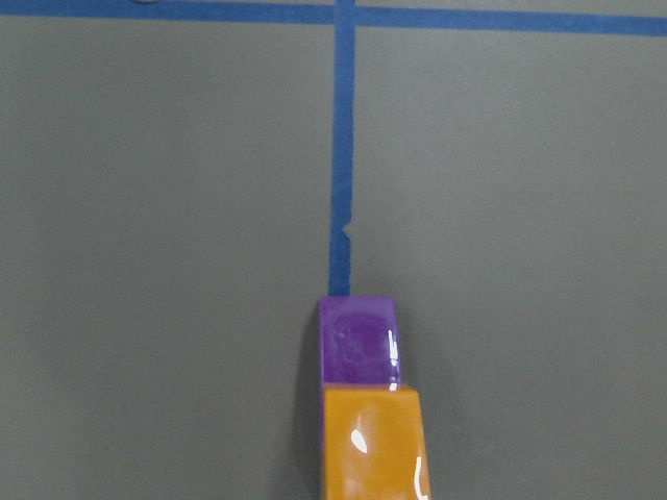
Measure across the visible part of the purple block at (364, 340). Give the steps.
Real span ≈ 3.0 cm
Edge pixels: (321, 340), (397, 340)
Span in the image = 397 − 321 = 76 px
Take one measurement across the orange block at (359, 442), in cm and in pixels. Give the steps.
Real span ≈ 3.2 cm
Edge pixels: (324, 442), (423, 442)
Span in the image = 423 − 324 = 99 px
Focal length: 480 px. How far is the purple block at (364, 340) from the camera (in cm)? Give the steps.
Distance from the camera = focal length × real span ÷ span in the image = 480 × 3.0 ÷ 76 = 18.9 cm
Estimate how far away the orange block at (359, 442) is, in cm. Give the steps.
Distance from the camera = focal length × real span ÷ span in the image = 480 × 3.2 ÷ 99 = 15.5 cm
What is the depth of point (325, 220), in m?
0.220
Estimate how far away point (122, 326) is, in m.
0.212
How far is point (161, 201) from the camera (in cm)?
21.8
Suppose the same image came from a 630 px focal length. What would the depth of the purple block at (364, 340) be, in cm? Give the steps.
Distance from the camera = focal length × real span ÷ span in the image = 630 × 3.0 ÷ 76 = 24.9 cm
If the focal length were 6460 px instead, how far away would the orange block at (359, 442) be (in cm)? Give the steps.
Distance from the camera = focal length × real span ÷ span in the image = 6460 × 3.2 ÷ 99 = 208.8 cm
